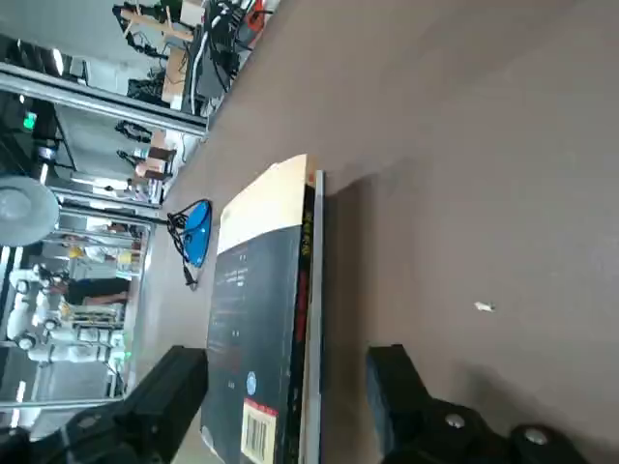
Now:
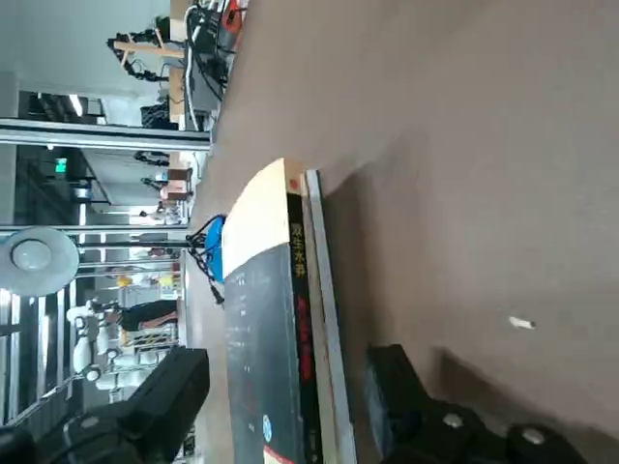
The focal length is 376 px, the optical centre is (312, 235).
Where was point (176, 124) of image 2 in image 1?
[167, 103]
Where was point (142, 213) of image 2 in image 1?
[108, 186]
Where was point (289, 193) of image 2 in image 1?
[307, 185]
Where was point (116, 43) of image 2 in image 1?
[123, 12]
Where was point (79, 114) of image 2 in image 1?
[60, 72]
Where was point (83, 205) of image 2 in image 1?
[46, 166]
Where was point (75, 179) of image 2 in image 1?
[43, 137]
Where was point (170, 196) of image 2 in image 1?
[148, 174]
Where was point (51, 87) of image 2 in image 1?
[35, 37]
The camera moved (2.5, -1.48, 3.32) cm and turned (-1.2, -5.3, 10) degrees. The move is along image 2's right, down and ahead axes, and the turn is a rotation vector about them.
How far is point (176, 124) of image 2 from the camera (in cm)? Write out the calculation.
Match in image 1: (167, 103)
Lens distortion: small
Without the rotation = (167, 103) rotated by (1.2, 5.3, -10) degrees = (184, 122)
Shift in x = 184 - 176 = 8 px, too small to triangulate
Depth by eye ≈ 179.0 cm
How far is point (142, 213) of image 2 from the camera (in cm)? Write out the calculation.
Match in image 1: (108, 186)
Lens distortion: small
Without the rotation = (108, 186) rotated by (1.2, 5.3, -10) degrees = (145, 212)
Shift in x = 145 - 142 = 3 px, too small to triangulate
Depth by eye ≈ 580.1 cm
